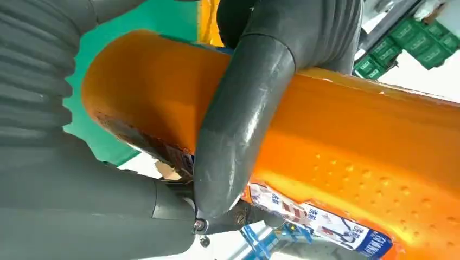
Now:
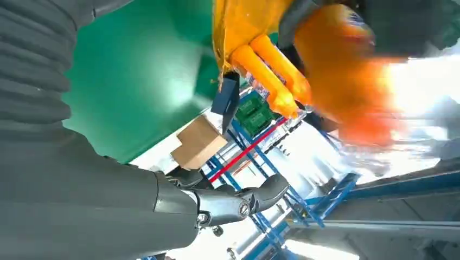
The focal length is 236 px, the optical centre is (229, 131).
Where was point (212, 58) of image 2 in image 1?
hidden
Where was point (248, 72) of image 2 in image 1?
hidden
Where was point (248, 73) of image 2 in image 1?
hidden
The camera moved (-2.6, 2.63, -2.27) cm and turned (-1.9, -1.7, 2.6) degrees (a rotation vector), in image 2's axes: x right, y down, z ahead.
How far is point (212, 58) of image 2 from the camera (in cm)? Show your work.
Match in image 1: hidden, so can't triangulate
Estimated depth ≈ 67.1 cm
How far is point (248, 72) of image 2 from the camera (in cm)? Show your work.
Match in image 1: hidden, so can't triangulate
Estimated depth ≈ 75.5 cm
